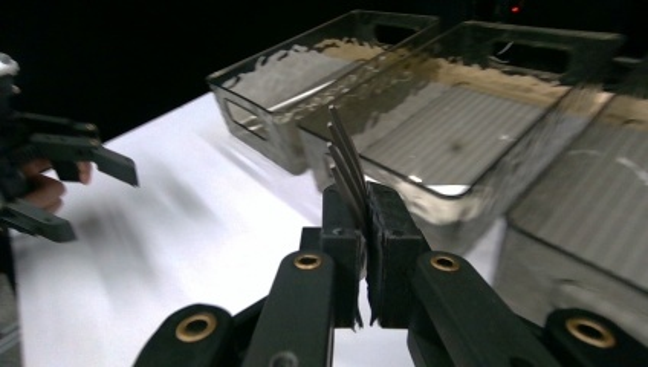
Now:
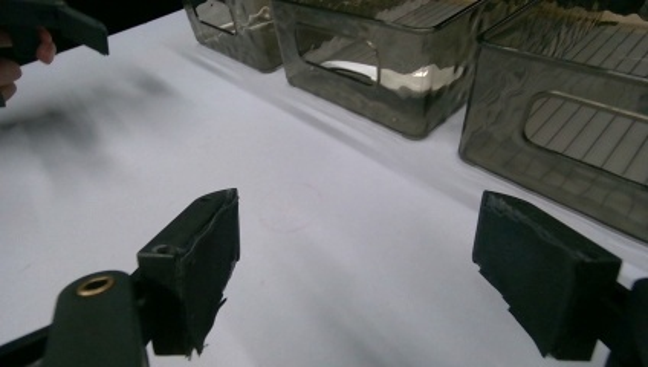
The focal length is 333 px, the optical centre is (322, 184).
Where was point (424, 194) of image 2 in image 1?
hidden
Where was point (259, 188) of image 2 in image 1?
hidden
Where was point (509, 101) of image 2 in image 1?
[537, 272]
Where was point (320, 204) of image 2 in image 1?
[354, 347]
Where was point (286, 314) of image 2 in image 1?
out of view
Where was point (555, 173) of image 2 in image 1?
hidden
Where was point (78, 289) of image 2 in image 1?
on the gripper
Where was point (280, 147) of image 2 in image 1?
hidden
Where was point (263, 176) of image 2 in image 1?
hidden
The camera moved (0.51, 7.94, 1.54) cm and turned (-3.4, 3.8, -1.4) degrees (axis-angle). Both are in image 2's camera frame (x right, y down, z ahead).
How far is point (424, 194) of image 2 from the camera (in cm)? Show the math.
Match in image 1: hidden, so can't triangulate
Depth ≈ 19.5 cm
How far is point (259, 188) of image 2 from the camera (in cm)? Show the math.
Match in image 1: hidden, so can't triangulate
Depth ≈ 21.8 cm
